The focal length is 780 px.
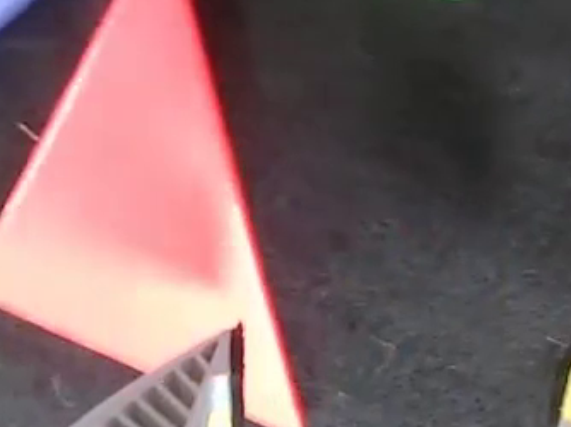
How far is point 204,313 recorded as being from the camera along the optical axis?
143mm

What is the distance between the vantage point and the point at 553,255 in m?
0.143

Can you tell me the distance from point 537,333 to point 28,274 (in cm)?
9.5

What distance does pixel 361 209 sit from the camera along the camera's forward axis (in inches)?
5.38

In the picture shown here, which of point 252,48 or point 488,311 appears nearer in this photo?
point 252,48

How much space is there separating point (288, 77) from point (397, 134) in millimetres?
21

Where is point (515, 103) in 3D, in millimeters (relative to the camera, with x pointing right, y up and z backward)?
(39, 18, -131)

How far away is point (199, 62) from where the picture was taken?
125 millimetres

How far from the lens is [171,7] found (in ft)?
0.398

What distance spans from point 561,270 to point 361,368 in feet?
0.136

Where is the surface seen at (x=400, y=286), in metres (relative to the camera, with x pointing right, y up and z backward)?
(0.021, -0.013, -0.143)

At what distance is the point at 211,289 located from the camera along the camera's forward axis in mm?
141

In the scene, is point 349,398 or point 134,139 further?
point 349,398

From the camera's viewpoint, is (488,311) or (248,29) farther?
(488,311)

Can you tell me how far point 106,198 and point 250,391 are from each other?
0.047 meters

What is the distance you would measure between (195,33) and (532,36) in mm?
54

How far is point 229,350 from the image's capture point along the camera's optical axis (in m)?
0.118

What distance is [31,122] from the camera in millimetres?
127

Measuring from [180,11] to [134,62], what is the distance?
0.011 metres

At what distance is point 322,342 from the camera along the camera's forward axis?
0.147 m

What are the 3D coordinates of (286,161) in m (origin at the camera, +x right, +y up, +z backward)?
(0.000, 0.009, -0.132)
